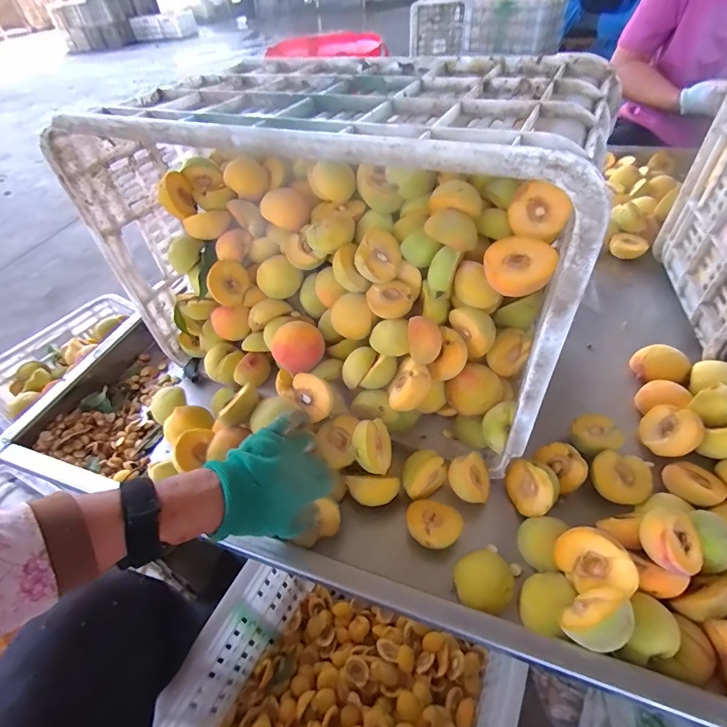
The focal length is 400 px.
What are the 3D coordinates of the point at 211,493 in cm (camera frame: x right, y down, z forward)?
(-12.7, 10.9, 33.8)

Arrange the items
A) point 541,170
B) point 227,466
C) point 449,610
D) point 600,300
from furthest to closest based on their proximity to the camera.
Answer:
point 600,300
point 449,610
point 227,466
point 541,170

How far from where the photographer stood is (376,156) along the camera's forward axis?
26.9cm

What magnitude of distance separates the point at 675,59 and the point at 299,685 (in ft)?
5.39

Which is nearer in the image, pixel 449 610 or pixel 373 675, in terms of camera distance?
pixel 449 610

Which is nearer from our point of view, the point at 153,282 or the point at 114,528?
the point at 114,528

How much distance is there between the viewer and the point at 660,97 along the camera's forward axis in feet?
3.40

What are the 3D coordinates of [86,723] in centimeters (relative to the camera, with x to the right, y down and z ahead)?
(-25.7, 33.4, 37.5)

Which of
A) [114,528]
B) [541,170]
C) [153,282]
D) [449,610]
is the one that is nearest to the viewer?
[541,170]

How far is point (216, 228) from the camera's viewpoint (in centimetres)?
56.5

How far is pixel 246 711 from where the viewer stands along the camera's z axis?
600 mm

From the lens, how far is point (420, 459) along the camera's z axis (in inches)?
17.41

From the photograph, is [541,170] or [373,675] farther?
[373,675]

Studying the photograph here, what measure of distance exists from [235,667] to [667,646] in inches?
21.93

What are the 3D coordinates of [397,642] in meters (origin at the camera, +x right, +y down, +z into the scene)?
(0.056, 0.463, 0.670)

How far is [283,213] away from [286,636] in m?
0.69

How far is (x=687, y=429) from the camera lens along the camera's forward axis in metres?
0.46

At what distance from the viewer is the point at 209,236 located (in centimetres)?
57.1

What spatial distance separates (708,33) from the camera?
39.72 inches

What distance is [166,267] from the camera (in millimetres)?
594

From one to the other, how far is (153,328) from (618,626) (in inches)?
25.20

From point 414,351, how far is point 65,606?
1.317 feet

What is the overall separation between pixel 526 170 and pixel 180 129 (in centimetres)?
27.3
